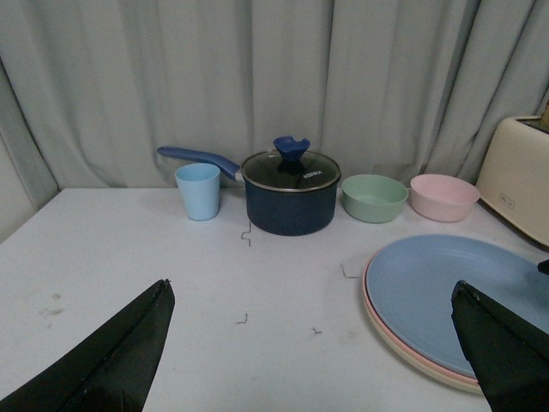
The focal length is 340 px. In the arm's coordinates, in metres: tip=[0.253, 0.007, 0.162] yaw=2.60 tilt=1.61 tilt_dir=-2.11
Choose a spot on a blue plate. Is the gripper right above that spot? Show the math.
Blue plate: pixel (413, 276)
Spot straight below the gripper: below the picture
Offset right in the picture ~ 0.184 m
Offset up in the picture ~ 0.288 m
Picture right, in the arm's axes = (cos(yaw), sin(yaw)) = (cos(2.60), sin(2.60)) = (-0.857, 0.516)
Picture up, in the arm's axes = (-sin(yaw), cos(yaw)) = (-0.516, -0.857)
Move = offset right * picture right + offset up * picture up = 0.184 * (-0.857, 0.516) + 0.288 * (-0.516, -0.857) = (-0.306, -0.152) m
New position = tip + move = (0.253, 0.007) + (-0.306, -0.152) = (-0.053, -0.145) m
Distance to move = sqrt((-0.306)**2 + (-0.152)**2) = 0.342 m
Lined up (within 0.02 m)? 0.342 >= 0.02, so no
